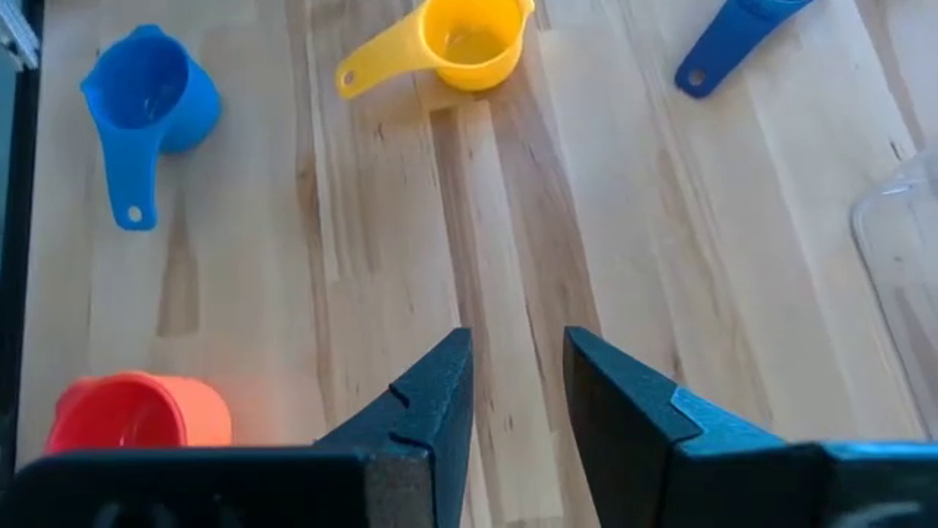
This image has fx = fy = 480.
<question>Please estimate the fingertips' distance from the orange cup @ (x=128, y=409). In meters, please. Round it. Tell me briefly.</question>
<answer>Something like 0.30 m.</answer>
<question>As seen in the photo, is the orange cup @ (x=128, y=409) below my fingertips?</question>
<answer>Yes.</answer>
